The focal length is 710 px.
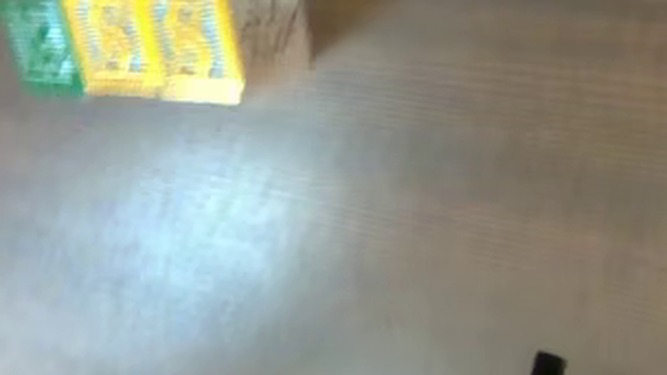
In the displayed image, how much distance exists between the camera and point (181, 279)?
0.962 ft

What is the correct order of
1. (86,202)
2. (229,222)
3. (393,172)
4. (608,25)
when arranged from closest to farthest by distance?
1. (608,25)
2. (393,172)
3. (229,222)
4. (86,202)

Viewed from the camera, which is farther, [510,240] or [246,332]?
[246,332]

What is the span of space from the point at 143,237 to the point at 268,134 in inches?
3.47

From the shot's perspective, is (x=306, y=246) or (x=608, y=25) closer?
(x=608, y=25)

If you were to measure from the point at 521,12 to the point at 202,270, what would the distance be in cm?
16.6

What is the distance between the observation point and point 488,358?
0.731 ft

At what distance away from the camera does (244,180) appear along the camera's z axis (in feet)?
0.82

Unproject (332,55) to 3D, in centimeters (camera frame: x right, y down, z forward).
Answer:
(0.0, -3.8, 20.8)

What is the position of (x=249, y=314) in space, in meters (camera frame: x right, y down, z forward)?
(-0.031, 0.048, 0.280)

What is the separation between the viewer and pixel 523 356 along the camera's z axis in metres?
0.21

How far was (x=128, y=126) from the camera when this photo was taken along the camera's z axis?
272 mm

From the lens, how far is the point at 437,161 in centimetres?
20.3

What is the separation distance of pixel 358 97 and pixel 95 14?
7.6 centimetres

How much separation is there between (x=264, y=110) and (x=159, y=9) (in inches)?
1.93

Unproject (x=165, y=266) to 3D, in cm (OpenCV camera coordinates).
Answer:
(-6.4, 3.1, 29.5)

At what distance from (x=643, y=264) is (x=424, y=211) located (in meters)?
0.07

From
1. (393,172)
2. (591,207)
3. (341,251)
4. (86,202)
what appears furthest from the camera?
(86,202)

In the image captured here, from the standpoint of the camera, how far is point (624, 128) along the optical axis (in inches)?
6.59

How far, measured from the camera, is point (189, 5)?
0.619 feet

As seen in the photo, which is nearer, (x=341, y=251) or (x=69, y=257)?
(x=341, y=251)

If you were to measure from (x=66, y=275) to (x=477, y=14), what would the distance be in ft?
0.78

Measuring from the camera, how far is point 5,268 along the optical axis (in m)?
0.36
